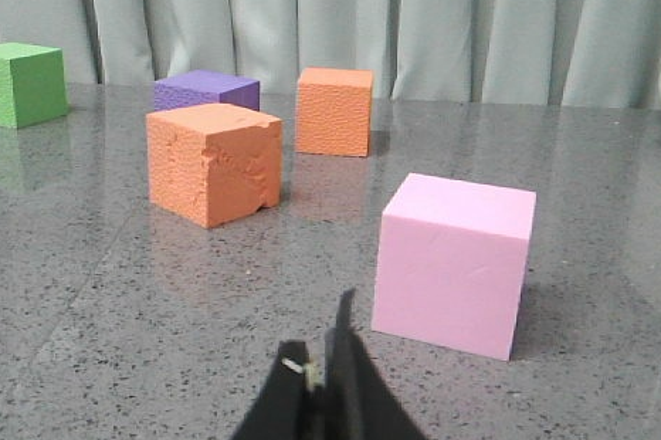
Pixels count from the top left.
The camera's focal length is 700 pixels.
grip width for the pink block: 6.2 centimeters
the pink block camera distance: 29.9 centimeters
